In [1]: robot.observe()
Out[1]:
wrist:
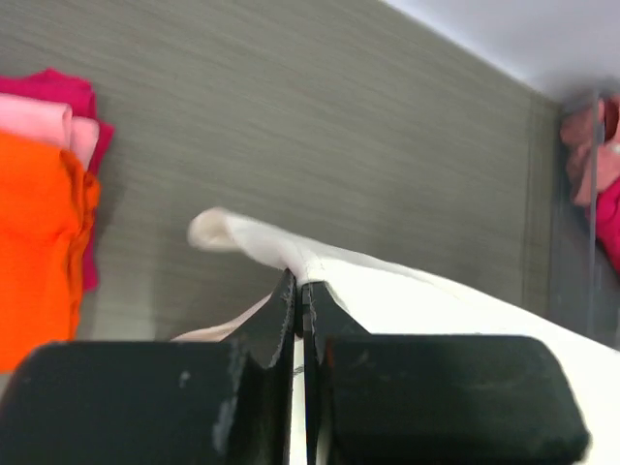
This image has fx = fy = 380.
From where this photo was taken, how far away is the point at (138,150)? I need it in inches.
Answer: 15.2 inches
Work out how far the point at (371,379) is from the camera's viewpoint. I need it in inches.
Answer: 1.3 inches
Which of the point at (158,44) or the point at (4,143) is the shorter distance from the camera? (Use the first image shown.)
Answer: the point at (4,143)
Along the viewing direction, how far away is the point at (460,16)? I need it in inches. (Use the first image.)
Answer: 21.3 inches
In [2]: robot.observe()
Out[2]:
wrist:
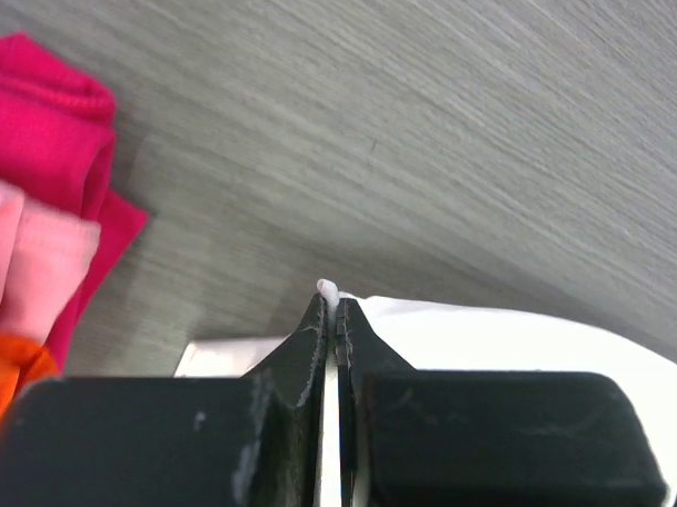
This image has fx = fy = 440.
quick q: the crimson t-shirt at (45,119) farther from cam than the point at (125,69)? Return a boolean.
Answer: false
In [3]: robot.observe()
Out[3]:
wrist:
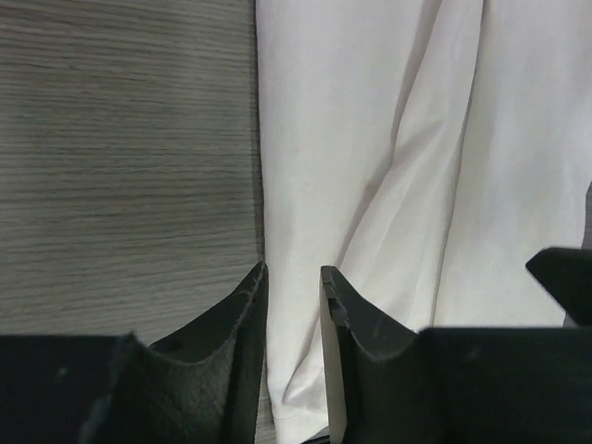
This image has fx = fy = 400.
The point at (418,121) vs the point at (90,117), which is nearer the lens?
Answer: the point at (90,117)
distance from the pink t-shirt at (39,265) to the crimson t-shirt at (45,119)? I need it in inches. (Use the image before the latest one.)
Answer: 1.9 inches
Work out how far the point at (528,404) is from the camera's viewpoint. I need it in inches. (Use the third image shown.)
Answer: 1.2 inches
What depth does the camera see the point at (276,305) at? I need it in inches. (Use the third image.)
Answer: 8.1 inches
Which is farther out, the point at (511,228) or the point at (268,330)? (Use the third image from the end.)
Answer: the point at (511,228)
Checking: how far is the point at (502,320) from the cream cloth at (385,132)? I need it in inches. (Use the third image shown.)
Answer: 7.0 inches
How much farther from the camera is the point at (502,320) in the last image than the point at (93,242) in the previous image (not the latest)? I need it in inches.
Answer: 5.2 inches
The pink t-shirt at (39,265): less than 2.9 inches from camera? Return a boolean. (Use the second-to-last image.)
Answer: false
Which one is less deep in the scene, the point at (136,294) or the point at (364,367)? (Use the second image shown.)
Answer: the point at (364,367)
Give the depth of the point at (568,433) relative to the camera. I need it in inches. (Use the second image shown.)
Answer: 1.2 inches
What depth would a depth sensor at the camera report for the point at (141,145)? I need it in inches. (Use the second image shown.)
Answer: 7.1 inches
